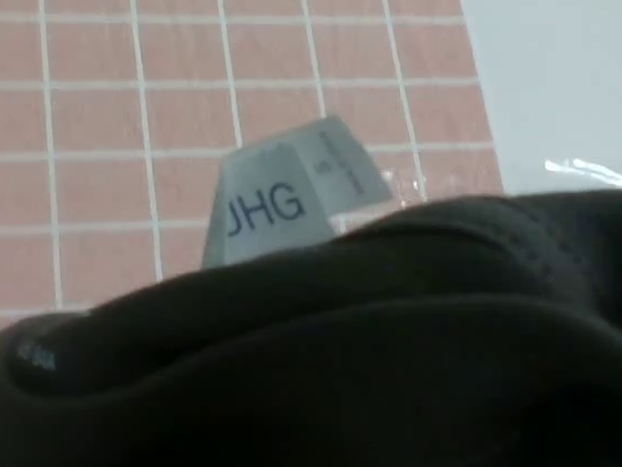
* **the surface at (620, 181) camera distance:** 561 mm
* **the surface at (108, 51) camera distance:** 508 mm
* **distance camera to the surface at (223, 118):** 512 mm
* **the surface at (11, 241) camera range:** 462 mm
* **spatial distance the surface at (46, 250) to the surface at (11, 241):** 16 mm
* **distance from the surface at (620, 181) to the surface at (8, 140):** 326 mm
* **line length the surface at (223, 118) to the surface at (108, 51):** 68 mm
